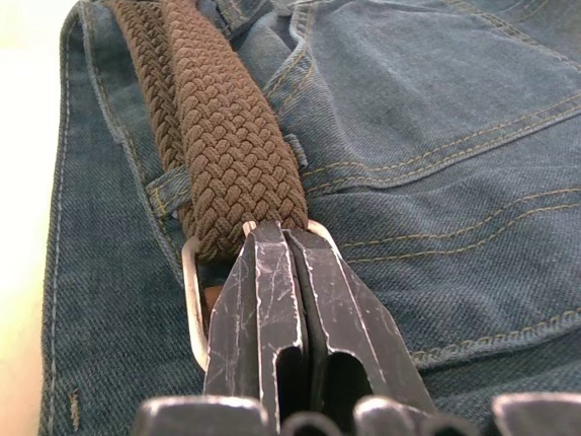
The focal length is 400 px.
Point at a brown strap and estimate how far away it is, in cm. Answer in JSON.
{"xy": [213, 119], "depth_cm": 11.2}
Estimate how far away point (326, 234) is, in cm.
10.4
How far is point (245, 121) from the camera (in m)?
0.12
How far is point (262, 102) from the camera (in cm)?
12.2
